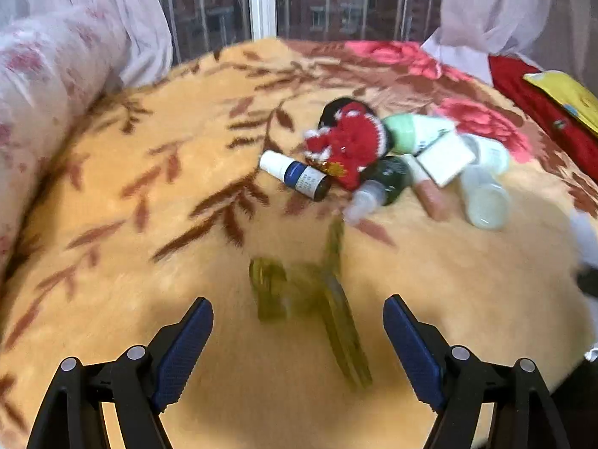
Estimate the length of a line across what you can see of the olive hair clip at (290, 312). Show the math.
Actual size: about 4.8 cm
Edges: (258, 318), (348, 302)
Size in the image = sqrt((348 - 258)^2 + (318 - 302)^2) = 91 px
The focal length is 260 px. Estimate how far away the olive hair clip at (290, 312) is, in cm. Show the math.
Distance = focal length * actual size / size in the image = 260 * 4.8 / 91 = 13.7 cm
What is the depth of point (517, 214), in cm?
18.6
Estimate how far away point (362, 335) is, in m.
0.122
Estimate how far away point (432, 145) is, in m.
0.227
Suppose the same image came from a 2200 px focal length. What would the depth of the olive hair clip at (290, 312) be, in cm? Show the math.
Distance = focal length * actual size / size in the image = 2200 * 4.8 / 91 = 116.0 cm
